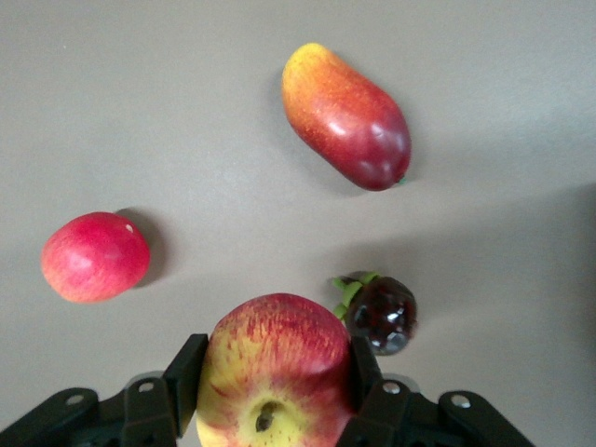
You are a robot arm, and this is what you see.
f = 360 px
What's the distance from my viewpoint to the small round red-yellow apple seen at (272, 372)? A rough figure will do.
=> ~130 millimetres
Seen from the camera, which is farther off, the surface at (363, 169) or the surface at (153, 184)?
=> the surface at (153, 184)
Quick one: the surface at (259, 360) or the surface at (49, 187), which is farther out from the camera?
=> the surface at (49, 187)
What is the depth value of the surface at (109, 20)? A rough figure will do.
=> ~313 millimetres
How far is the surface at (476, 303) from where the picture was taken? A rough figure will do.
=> ~309 millimetres
